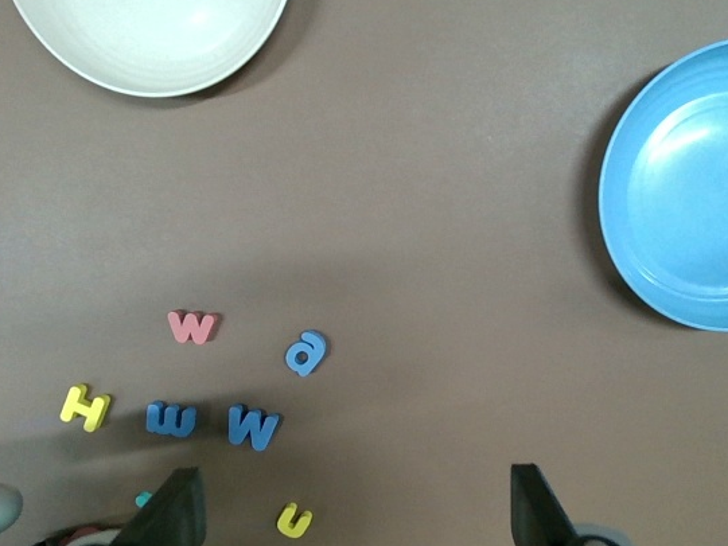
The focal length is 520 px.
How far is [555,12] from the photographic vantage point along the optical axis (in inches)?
14.02

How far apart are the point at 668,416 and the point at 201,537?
0.373m

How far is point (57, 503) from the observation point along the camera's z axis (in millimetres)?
447

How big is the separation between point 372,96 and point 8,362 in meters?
0.357

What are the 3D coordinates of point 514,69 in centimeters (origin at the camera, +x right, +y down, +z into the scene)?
(10.7, -14.4, 36.4)

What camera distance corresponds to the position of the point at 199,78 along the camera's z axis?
1.204 ft

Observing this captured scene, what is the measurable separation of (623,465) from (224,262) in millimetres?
352

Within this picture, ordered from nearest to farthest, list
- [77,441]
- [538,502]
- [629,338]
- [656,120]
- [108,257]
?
1. [538,502]
2. [656,120]
3. [629,338]
4. [108,257]
5. [77,441]

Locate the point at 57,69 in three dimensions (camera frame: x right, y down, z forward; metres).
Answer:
(-0.223, -0.149, 0.392)

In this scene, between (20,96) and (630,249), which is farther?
(20,96)

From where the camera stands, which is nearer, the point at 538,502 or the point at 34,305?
the point at 538,502

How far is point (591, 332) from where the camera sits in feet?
1.263

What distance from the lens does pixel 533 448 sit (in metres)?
0.403

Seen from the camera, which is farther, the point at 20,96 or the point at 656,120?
the point at 20,96

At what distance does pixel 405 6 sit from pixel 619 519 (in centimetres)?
42.9

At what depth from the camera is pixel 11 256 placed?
41.6cm

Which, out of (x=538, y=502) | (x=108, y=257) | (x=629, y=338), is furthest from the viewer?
(x=108, y=257)

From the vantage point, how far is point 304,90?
380 mm

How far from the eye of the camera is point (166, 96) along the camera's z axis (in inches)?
14.31

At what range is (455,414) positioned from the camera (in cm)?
40.5

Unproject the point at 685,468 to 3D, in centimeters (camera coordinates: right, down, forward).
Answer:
(25.6, 15.6, 39.4)

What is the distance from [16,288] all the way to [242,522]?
0.261 meters

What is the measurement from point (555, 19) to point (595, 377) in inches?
10.38
